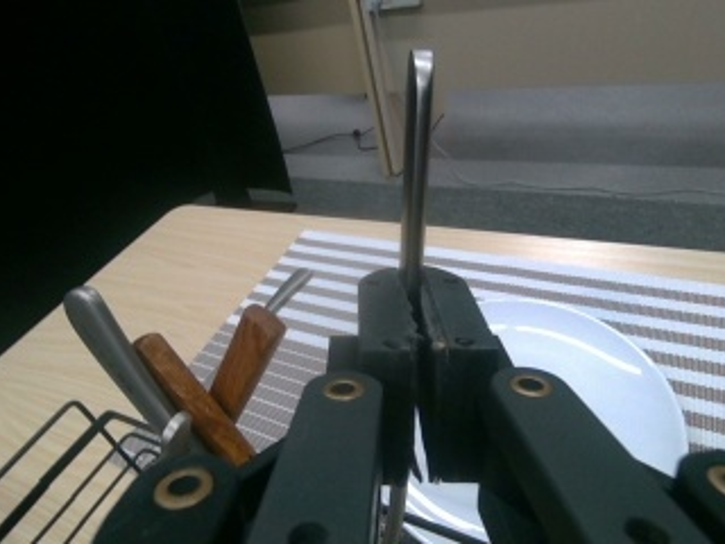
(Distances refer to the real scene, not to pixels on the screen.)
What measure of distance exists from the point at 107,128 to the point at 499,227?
1.19 metres

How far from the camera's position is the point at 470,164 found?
187.1 centimetres

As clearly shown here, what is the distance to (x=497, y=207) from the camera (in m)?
1.62

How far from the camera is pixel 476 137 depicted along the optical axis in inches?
80.02

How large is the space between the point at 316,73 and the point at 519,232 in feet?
2.97

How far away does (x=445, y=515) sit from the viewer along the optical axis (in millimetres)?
286

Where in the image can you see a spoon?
(415, 159)

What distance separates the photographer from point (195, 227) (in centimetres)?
62.3

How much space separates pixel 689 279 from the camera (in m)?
0.39

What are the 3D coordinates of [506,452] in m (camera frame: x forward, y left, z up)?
(0.066, -0.019, -0.024)

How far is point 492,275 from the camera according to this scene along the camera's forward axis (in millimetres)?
443

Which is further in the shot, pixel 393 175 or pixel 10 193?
pixel 393 175

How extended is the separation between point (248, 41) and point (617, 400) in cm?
142.7

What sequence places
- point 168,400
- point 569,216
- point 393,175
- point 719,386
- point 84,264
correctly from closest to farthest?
point 168,400, point 719,386, point 84,264, point 569,216, point 393,175

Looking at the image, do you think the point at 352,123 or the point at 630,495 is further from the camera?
the point at 352,123

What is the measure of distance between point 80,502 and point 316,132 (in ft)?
7.12

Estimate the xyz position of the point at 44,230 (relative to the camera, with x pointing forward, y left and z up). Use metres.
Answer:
(1.267, 0.827, 0.109)

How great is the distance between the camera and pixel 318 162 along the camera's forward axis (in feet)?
6.96
